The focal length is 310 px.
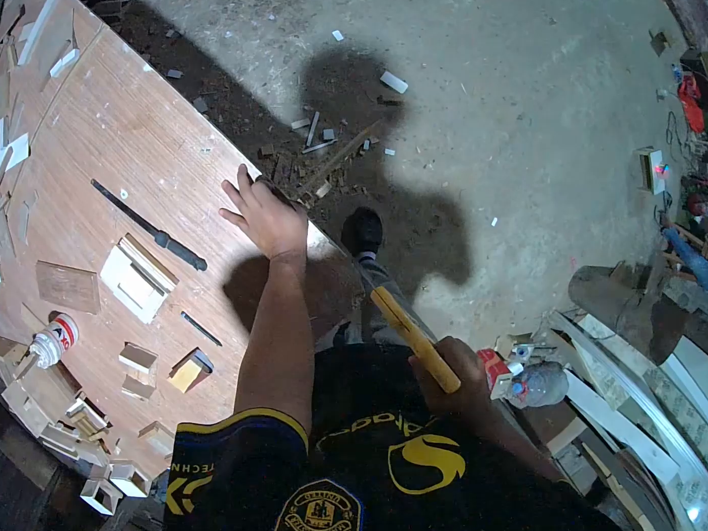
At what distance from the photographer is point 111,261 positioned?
448mm

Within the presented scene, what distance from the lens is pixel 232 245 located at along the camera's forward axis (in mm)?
511

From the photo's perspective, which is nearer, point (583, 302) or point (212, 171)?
point (212, 171)

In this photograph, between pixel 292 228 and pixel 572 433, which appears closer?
pixel 292 228

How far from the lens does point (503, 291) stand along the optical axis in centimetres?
153.4

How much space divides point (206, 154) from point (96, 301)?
403mm

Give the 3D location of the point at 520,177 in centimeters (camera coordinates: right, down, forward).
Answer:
(81.7, -45.0, 134.6)

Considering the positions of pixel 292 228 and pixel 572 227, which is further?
pixel 572 227

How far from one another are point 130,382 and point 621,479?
8.147ft

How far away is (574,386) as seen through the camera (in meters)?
1.594

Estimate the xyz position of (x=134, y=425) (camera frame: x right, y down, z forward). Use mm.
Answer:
(-610, 426, 616)

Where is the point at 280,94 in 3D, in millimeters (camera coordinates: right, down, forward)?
(-291, -685, 1089)

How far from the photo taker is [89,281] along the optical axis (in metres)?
0.482

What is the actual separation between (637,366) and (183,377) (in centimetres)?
246.6

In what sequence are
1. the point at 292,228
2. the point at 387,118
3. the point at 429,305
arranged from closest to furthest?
the point at 292,228 < the point at 387,118 < the point at 429,305

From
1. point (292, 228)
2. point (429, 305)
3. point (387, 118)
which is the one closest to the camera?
point (292, 228)

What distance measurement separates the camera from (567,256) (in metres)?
1.541

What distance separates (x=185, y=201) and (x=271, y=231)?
0.178 m

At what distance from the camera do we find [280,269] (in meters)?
0.429

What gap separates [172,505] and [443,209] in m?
1.368

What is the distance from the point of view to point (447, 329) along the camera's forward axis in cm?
152.1

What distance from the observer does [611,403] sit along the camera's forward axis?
137.8 centimetres

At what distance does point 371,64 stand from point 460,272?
1025 mm
